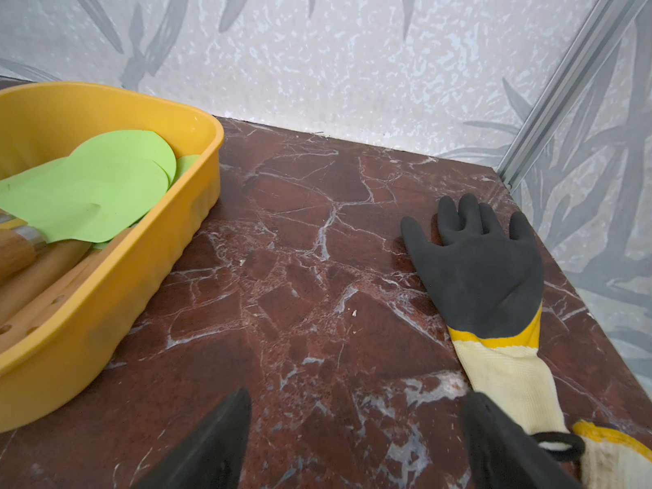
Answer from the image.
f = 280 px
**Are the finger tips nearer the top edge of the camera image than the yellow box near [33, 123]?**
No.

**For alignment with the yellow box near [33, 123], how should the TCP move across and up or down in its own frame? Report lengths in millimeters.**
Left: 269 millimeters; up: 71 millimeters.

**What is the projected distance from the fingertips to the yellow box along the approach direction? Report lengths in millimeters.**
About 182 millimeters.

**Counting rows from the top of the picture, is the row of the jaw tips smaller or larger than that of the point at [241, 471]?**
Smaller.

